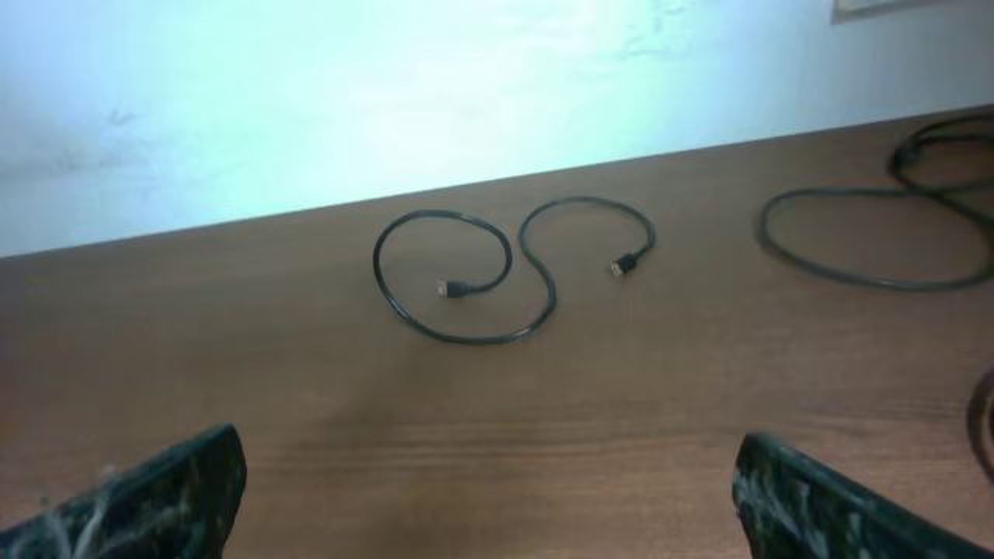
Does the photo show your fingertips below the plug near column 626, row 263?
yes

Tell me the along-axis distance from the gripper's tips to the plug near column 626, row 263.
0.376 m

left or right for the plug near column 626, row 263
right

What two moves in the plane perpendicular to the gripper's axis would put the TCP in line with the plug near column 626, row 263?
0.126 m right, 0.118 m down

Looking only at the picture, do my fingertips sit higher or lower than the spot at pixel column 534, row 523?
higher

